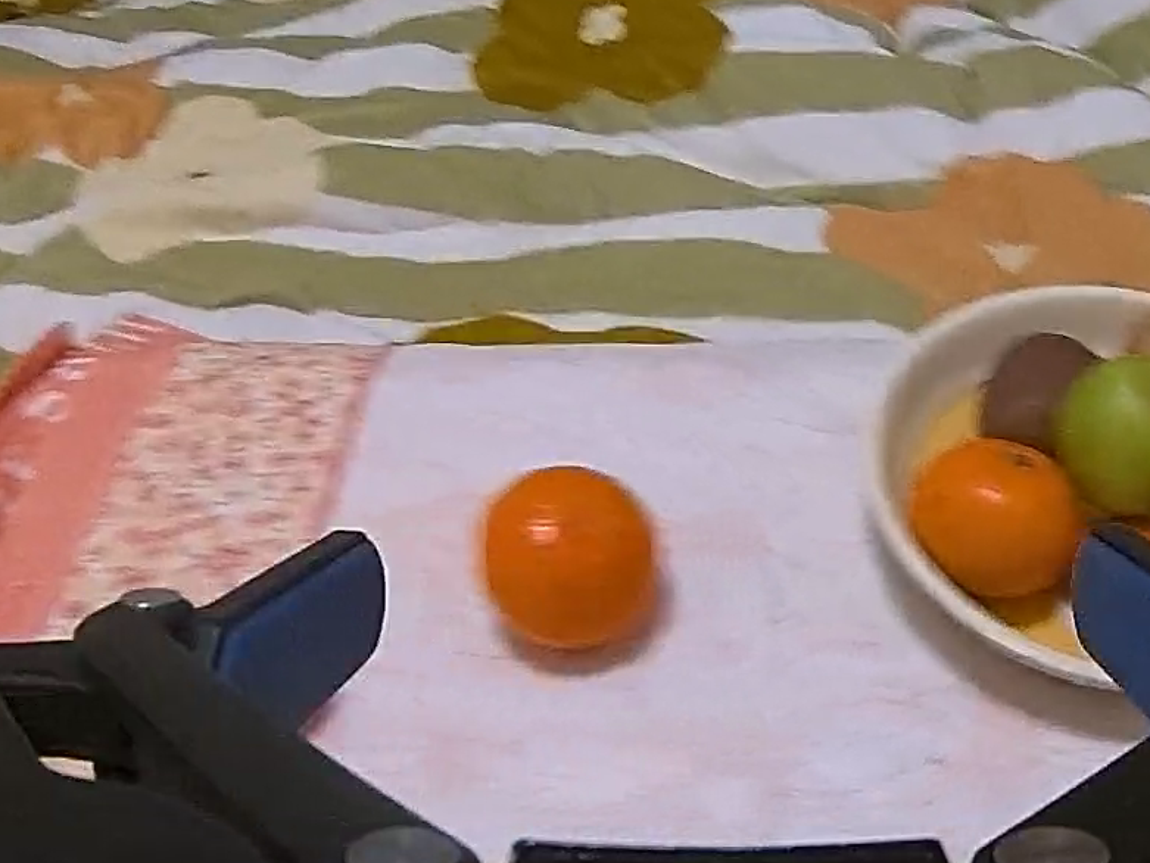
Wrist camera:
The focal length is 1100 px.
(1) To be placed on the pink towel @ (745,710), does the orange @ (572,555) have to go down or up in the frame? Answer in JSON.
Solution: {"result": "down"}
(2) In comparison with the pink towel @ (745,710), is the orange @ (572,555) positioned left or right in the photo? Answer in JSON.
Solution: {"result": "left"}
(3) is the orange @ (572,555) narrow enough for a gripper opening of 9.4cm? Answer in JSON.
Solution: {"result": true}
